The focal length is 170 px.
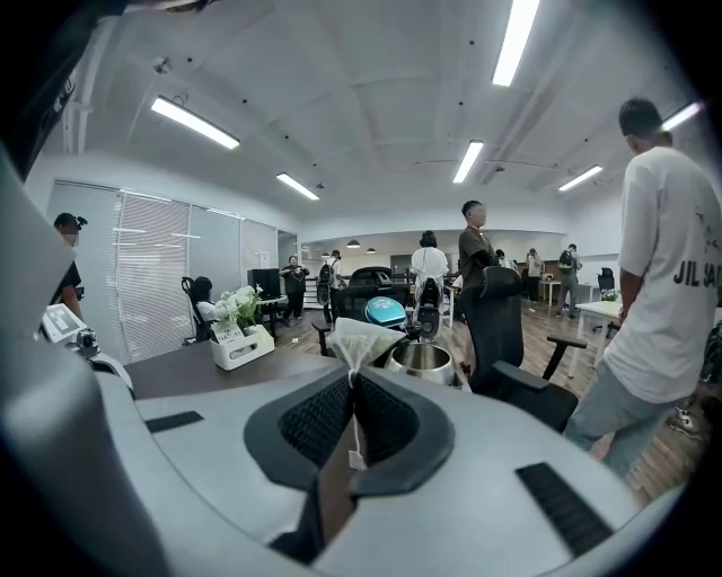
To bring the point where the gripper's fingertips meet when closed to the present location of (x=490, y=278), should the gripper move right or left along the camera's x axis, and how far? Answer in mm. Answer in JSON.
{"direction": "right", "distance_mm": 724}

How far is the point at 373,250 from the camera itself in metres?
5.237

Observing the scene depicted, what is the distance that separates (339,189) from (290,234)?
193.6 centimetres

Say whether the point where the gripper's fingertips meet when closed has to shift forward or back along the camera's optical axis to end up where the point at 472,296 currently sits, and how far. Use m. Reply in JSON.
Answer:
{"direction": "forward", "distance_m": 0.721}

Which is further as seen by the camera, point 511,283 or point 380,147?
point 380,147

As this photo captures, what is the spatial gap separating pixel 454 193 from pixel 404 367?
4919 millimetres

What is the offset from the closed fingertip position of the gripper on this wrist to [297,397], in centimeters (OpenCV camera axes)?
(-2.0, -0.3, -4.1)

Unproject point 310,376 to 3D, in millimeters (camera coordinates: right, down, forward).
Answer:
(-27, 53, 89)

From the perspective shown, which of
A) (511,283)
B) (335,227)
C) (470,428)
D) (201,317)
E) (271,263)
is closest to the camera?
(470,428)

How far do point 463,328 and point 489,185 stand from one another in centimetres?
376.6

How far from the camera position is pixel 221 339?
1.801ft

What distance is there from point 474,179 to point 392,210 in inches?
91.26

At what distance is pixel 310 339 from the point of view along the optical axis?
2.798 meters

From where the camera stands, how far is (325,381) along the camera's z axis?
0.085m

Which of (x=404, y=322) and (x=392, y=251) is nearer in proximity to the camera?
(x=404, y=322)

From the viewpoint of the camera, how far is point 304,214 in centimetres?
491.3

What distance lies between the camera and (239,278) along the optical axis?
311.5cm

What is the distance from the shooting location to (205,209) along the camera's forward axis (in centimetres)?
231.4

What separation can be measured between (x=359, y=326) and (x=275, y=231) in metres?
4.768

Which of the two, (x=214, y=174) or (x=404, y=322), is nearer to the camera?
(x=404, y=322)

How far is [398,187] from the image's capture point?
4067mm

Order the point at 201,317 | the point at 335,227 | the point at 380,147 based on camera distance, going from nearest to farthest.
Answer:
the point at 201,317
the point at 380,147
the point at 335,227

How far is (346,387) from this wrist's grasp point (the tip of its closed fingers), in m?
0.015

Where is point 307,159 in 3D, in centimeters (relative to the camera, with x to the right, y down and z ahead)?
(-118.7, -291.7, 336.8)

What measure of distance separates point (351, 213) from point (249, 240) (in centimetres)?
268.8

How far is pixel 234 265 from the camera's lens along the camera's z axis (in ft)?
9.813

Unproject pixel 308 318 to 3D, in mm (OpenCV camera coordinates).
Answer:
(-1256, 853, 4156)
